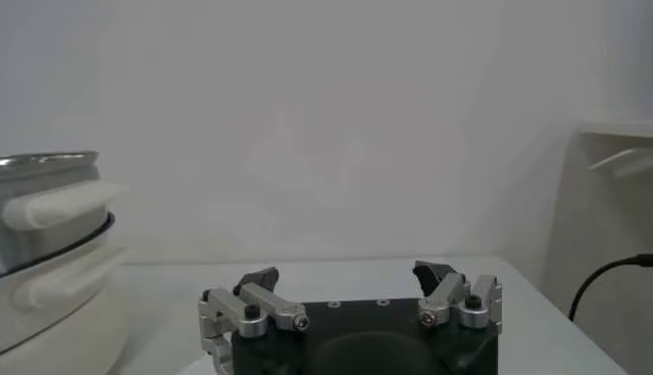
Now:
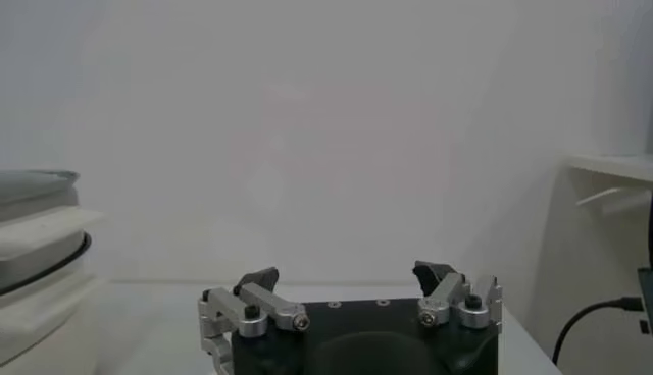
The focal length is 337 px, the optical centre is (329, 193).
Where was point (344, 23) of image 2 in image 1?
out of view
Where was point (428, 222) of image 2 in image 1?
[440, 193]
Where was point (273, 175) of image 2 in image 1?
[286, 152]
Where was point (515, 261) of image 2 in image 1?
[528, 229]
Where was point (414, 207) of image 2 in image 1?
[426, 179]
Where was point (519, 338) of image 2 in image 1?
[534, 301]
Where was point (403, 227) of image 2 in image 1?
[416, 199]
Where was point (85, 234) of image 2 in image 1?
[108, 213]
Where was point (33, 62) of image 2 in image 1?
[41, 48]
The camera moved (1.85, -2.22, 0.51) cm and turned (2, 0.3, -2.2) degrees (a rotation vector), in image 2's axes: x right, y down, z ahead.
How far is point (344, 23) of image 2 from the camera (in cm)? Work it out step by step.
Same point in image 1: out of view, so can't triangulate
Estimated depth: about 50.9 cm
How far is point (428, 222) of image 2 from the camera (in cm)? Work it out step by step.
Same point in image 1: (440, 193)
Lens distortion: small
Without the rotation = (440, 193) rotated by (-2, -0.3, 2.2) degrees = (438, 209)
Disparity in y = 209 - 222 = -13 px
Pixels from centre = 209 - 193 = 16 px
Depth = (focal length * move down - pixels from centre * move ahead) / disparity = (337 * (-2.22) - 16 * 0.51) / (-13) = (-748.14 - 8.16) / (-13) = -756.3 / (-13) = 58.2 cm
